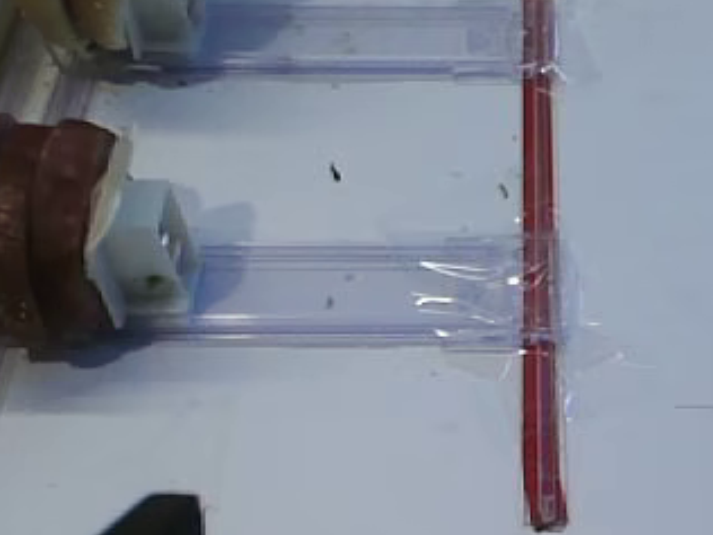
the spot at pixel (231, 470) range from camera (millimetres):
298
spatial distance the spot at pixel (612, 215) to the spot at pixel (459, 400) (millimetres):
81
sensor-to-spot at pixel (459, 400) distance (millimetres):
304
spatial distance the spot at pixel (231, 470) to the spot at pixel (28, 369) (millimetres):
69
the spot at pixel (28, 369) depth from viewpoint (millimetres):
325
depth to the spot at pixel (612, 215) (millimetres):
337
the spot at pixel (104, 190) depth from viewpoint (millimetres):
295
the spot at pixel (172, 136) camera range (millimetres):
377
